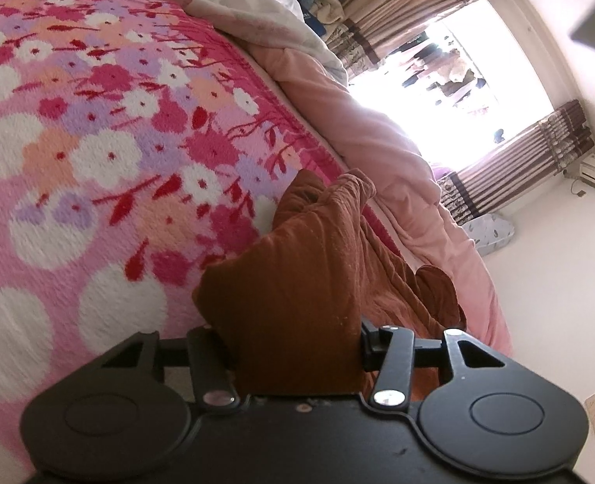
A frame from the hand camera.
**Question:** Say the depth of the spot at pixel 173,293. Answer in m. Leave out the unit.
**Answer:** 0.146

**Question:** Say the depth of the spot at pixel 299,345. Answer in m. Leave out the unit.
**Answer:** 0.102

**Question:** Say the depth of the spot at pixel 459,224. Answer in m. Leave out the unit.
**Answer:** 2.253

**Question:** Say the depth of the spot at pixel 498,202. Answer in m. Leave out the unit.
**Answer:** 2.099

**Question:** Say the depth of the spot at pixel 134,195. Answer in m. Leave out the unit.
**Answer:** 0.154

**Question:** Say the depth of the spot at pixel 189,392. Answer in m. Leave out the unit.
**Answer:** 0.113

